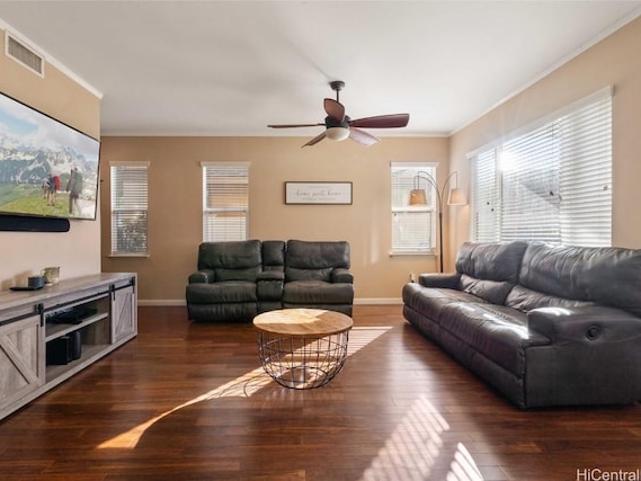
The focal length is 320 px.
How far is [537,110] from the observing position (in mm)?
3410

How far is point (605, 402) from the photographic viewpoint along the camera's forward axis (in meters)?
2.12

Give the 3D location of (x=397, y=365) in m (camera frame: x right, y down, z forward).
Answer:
(0.66, 1.09, 2.79)

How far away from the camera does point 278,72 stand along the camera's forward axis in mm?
3165

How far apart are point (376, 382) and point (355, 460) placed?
0.89m

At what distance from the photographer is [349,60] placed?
297 centimetres

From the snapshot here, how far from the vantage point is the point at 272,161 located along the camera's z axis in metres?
5.11

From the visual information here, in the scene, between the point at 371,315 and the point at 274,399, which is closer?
the point at 274,399

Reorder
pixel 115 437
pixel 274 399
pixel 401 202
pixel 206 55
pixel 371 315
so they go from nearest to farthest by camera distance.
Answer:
pixel 115 437
pixel 274 399
pixel 206 55
pixel 371 315
pixel 401 202

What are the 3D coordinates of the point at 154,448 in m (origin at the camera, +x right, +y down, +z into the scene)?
(-0.89, 1.12, 1.66)

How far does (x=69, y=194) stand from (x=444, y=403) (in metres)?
3.68

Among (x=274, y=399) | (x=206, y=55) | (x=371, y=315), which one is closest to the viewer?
(x=274, y=399)

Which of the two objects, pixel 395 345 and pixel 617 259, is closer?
pixel 617 259

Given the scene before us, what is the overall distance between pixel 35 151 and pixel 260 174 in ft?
9.65

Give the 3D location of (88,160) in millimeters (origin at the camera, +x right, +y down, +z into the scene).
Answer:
(-2416, -832, 3188)

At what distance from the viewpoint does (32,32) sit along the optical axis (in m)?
2.49

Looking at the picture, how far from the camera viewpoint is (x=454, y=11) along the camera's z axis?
7.72 feet

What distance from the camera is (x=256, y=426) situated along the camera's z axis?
188cm

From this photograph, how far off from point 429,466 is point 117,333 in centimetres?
302

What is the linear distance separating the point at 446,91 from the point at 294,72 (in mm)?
1819

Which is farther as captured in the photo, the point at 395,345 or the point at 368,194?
the point at 368,194

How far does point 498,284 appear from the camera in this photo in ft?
10.9

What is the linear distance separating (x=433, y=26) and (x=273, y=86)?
5.54 ft
